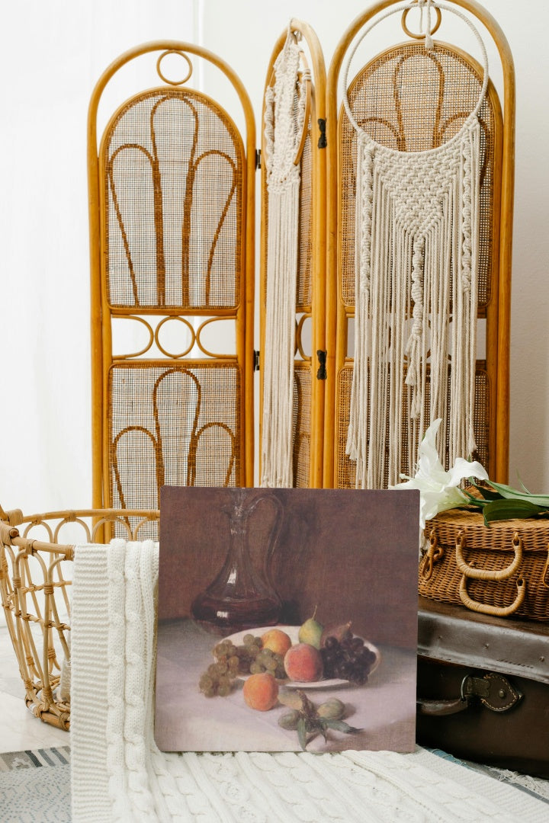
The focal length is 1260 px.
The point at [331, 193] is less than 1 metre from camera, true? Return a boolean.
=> false
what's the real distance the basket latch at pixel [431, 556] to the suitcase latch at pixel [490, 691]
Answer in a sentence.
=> The Euclidean distance from the basket latch at pixel [431, 556] to the suitcase latch at pixel [490, 691] measures 0.24 metres.
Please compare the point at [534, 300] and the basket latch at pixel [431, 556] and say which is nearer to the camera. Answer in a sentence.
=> Out of the point at [534, 300] and the basket latch at pixel [431, 556], closest to the camera is the basket latch at pixel [431, 556].
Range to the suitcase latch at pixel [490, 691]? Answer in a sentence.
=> The distance from the camera to the suitcase latch at pixel [490, 691] is 1.81 metres.
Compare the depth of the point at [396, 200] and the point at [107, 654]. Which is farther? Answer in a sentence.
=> Of the point at [396, 200] and the point at [107, 654], the one farther from the camera is the point at [396, 200].
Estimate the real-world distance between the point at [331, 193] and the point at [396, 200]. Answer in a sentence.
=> As the crow flies, the point at [331, 193] to the point at [396, 200] is 0.14 metres.
